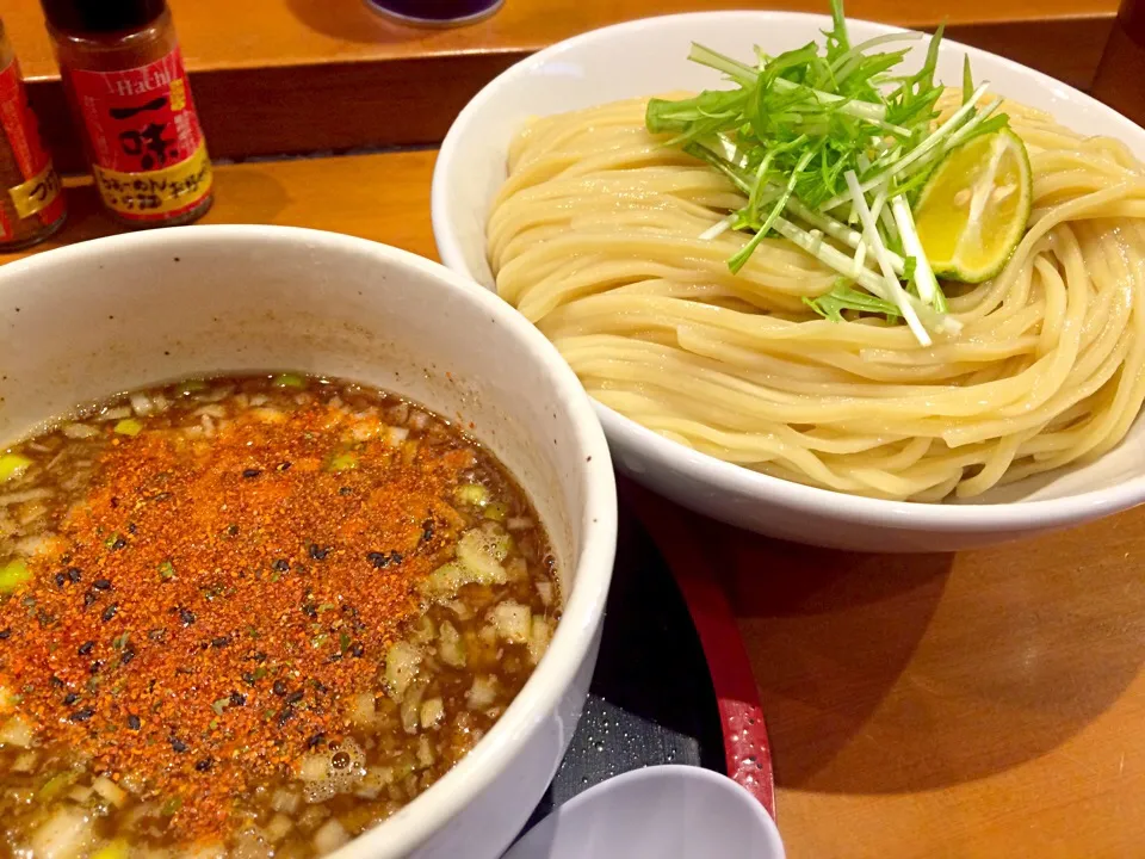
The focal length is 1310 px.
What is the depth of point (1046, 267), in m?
0.360
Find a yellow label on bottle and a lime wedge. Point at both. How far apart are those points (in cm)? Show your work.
Yellow label on bottle: pixel (156, 189), depth ~ 44.3 cm
Lime wedge: pixel (976, 208), depth ~ 35.1 cm
Gap across the image ~ 25.0 cm
Depth gap = 44.3 - 35.1 = 9.2 cm
Straight-line distance = sqrt(gap across the image**2 + depth gap**2) = sqrt(25.0**2 + 9.2**2) = 26.6 cm
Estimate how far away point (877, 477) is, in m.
0.335
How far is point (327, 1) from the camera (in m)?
0.516
